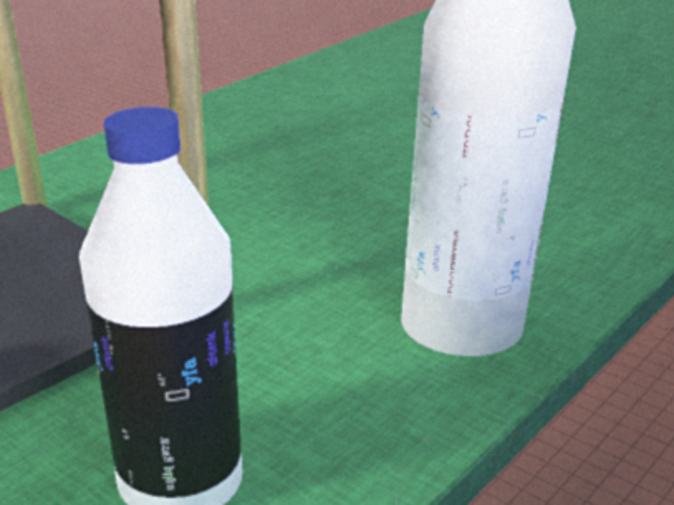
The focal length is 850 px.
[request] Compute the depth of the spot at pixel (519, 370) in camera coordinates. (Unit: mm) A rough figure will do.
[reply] 521
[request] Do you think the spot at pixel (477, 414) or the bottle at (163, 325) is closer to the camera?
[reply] bottle at (163, 325)
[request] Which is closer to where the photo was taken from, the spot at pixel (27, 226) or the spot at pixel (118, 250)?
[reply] spot at pixel (118, 250)
